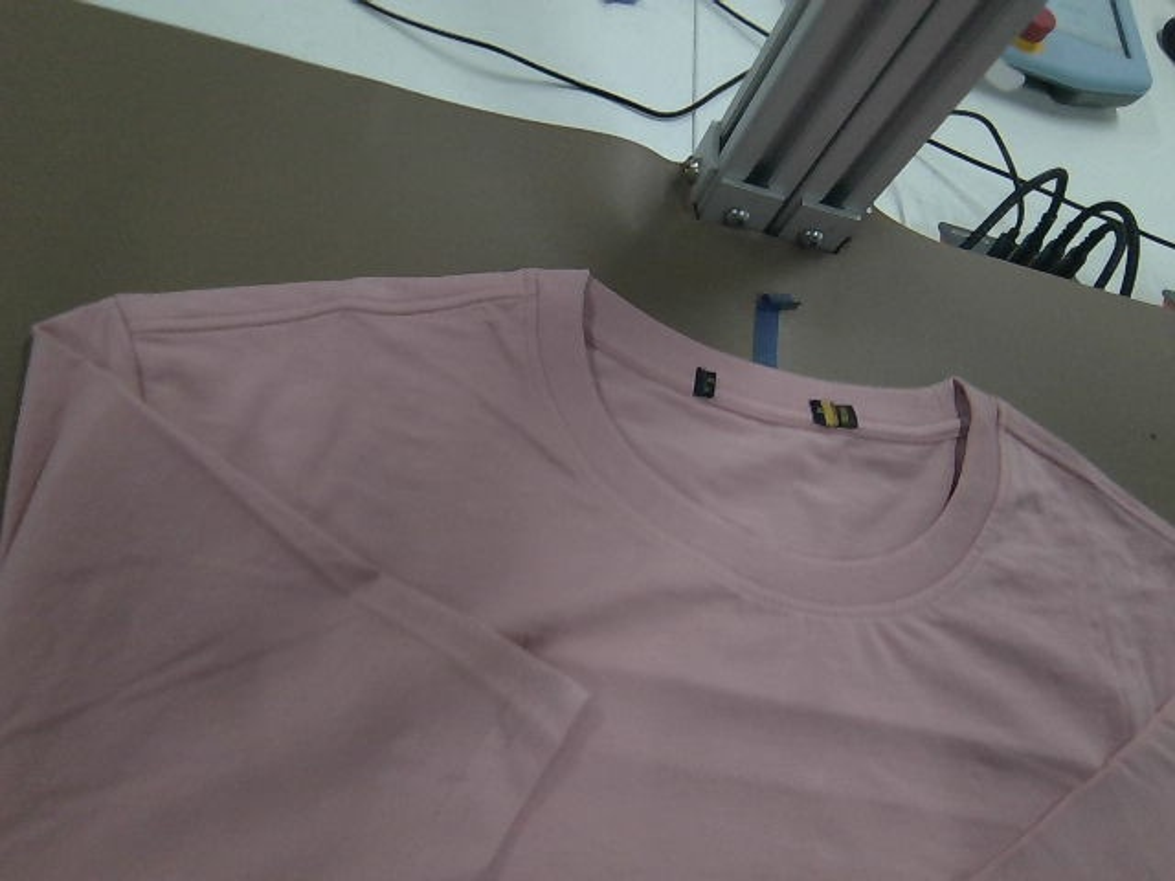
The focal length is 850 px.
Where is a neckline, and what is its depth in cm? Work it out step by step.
Location: (581, 312)
Edge pixels: (554, 402), (983, 525)
Size in the image = sqrt((983 - 554)^2 + (525 - 402)^2) = 446 px
Actual size: about 16.7 cm
Distance = focal length * actual size / size in the image = 850 * 16.7 / 446 = 31.8 cm
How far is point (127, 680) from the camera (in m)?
0.22
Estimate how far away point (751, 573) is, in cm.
28.2
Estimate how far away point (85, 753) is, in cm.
20.8
